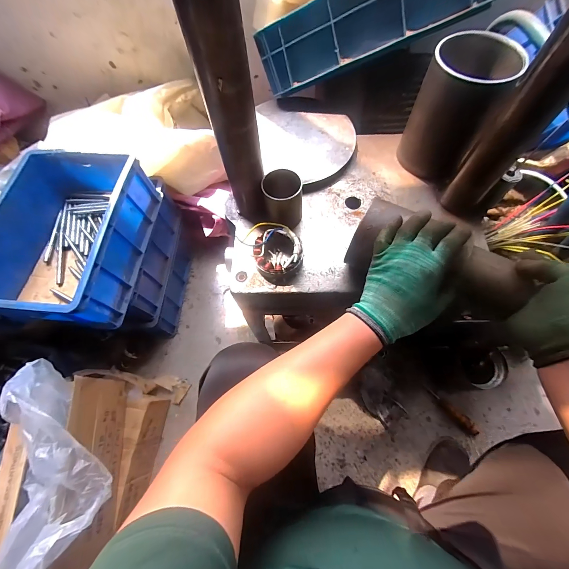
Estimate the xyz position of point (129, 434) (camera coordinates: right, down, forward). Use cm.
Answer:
(-39.1, 37.9, 69.1)

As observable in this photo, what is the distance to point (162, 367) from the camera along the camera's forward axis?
84.4cm

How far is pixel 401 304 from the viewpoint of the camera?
1.113ft

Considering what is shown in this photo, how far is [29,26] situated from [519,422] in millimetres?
1730

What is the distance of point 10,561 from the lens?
40.5cm

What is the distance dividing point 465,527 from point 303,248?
471mm

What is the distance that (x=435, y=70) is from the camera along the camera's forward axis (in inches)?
16.65

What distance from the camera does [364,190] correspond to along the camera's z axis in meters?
0.551

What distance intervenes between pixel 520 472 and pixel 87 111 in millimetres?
1150

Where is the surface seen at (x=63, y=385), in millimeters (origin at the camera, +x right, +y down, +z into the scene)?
(-472, 214, 584)

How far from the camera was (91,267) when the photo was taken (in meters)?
0.530

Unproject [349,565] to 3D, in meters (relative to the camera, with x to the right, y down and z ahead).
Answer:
(0.064, 0.276, 0.269)

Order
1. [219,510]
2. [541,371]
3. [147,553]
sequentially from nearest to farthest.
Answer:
[147,553] → [219,510] → [541,371]

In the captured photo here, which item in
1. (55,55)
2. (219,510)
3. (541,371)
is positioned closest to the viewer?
(219,510)

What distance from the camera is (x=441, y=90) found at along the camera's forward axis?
1.366ft

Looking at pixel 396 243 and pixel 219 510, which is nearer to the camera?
pixel 219 510

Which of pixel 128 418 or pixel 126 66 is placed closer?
pixel 128 418

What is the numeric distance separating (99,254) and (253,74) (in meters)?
0.722

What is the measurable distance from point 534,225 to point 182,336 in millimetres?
924

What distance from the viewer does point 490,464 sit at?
412 millimetres

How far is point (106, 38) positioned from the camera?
76.6 cm

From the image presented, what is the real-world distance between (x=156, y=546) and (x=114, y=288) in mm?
529

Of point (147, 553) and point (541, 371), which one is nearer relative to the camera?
point (147, 553)
